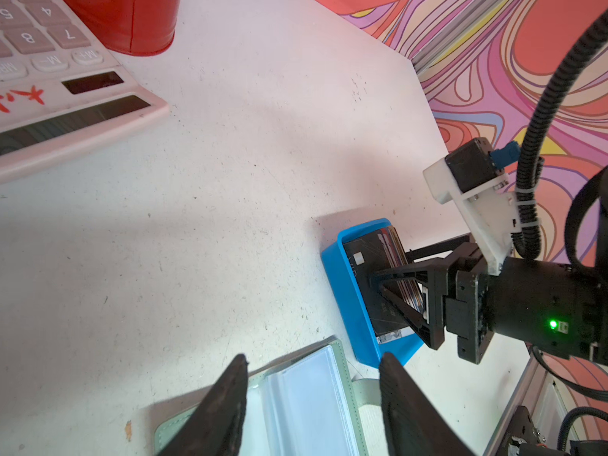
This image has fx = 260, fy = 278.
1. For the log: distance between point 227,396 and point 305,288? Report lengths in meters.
It's about 0.178 meters.
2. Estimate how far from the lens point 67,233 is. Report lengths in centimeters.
That's 16.4 centimeters.
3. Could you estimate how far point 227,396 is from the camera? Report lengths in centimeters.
Somewhere near 7.4 centimeters.
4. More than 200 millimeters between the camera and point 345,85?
yes
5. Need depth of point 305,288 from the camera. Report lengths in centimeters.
Approximately 25.0 centimeters.
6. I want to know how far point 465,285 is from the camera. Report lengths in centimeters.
It's about 17.9 centimeters away.
